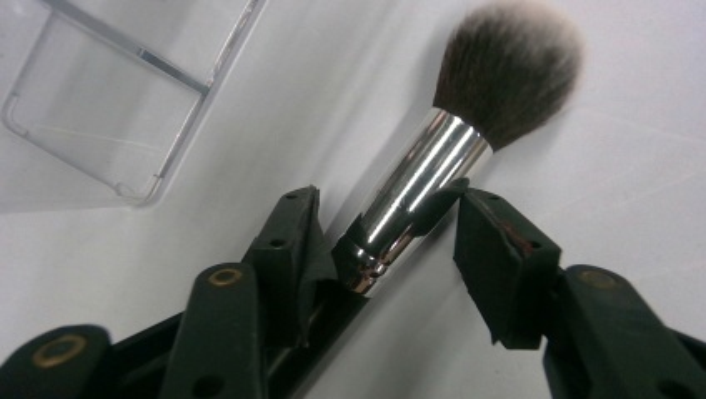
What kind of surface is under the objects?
They are on a plain white surface.
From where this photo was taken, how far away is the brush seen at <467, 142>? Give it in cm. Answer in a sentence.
The brush seen at <467, 142> is at a depth of 8.7 centimetres.
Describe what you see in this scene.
A makeup brush with dark, light-tipped bristles, a shiny silver collar and a black handle lies diagonally on a white surface. Black gripper jaws reach in from the bottom on either side of it. Part of a clear plastic container with dividers shows in the upper left corner.
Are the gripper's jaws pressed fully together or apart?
The jaws are apart, with a gap between them.
